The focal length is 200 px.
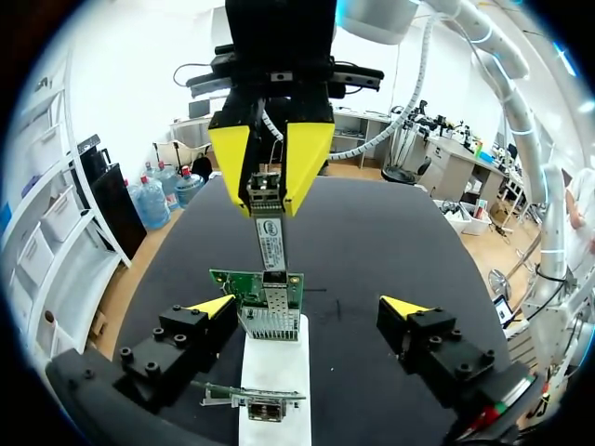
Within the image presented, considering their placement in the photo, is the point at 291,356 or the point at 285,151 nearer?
the point at 285,151

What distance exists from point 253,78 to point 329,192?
1.303ft

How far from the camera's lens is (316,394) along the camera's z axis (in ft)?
0.541

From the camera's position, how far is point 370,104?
222.2cm

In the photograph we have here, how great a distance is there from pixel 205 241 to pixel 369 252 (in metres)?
0.310

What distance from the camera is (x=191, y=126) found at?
2319 mm

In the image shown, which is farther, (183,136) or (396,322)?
(183,136)

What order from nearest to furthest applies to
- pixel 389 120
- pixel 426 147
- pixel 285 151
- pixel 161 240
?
pixel 285 151
pixel 161 240
pixel 426 147
pixel 389 120

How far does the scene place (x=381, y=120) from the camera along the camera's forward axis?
1.978 m

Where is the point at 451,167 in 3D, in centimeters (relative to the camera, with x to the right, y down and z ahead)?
(134.0, -55.2, 139.1)

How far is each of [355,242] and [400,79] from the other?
114.59 inches

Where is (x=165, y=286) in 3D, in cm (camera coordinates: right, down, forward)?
(-23.7, 9.9, 25.3)

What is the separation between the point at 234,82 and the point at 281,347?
275mm

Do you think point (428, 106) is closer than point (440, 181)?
No

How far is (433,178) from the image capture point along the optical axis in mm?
1575

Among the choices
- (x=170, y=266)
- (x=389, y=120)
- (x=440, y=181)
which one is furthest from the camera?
(x=389, y=120)

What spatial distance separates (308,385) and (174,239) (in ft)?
1.168

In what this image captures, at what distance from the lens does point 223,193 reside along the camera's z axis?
470mm

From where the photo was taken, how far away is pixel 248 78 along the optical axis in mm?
111

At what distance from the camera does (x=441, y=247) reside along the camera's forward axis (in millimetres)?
362

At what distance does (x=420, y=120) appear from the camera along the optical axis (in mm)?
1519

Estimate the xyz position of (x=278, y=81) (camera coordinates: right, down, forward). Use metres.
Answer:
(-0.022, -0.110, 0.117)

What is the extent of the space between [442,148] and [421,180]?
44.5 centimetres
